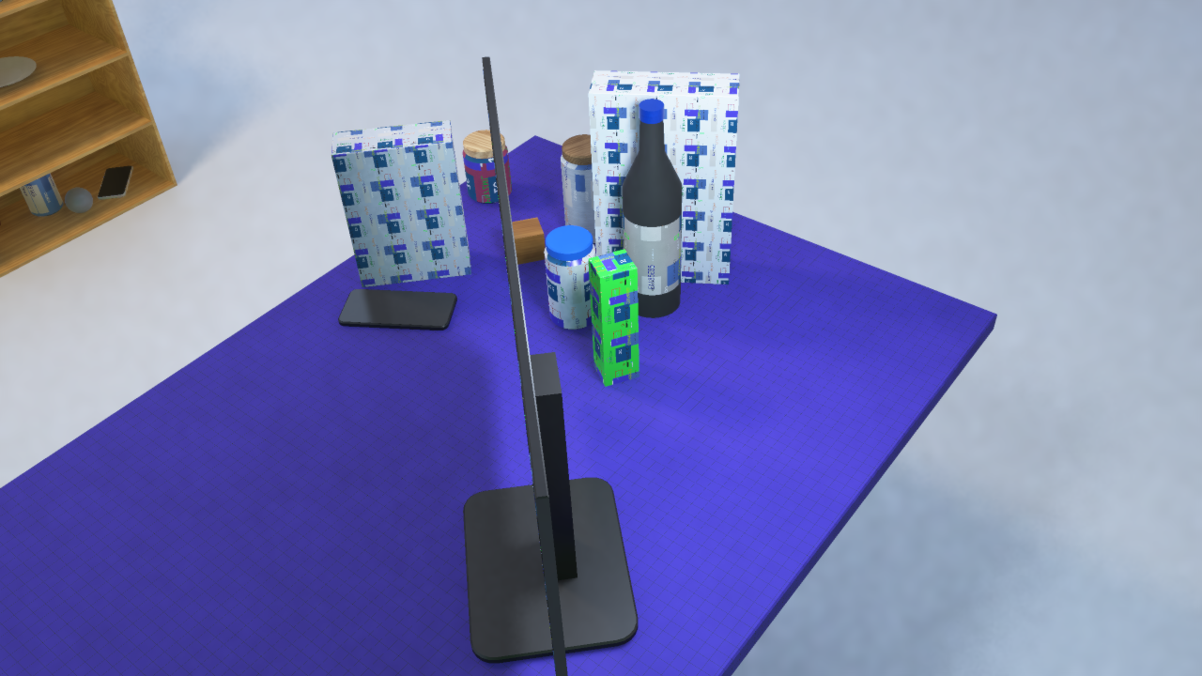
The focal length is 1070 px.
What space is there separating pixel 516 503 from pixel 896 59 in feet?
8.366

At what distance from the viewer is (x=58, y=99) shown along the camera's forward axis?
2844 mm

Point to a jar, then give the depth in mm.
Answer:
(483, 167), 1617 mm

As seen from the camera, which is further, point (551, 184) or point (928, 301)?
point (551, 184)

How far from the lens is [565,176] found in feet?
4.950

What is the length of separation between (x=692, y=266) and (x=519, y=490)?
43.9 centimetres

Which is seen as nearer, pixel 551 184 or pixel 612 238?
pixel 612 238

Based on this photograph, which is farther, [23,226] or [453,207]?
[23,226]

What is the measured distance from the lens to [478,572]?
3.714ft

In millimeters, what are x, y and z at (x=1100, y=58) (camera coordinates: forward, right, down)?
(3256, 1516, -849)

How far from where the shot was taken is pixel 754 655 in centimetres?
176.8

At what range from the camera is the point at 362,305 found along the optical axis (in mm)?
1478

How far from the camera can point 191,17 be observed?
372.2 cm

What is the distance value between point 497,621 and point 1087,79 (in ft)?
9.163

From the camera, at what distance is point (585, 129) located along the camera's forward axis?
120.32 inches

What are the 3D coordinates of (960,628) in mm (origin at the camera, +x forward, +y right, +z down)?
(1792, 600, 486)

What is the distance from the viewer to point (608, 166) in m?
1.390

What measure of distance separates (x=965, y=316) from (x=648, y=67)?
2091 mm

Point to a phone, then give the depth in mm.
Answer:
(398,310), 1467 mm
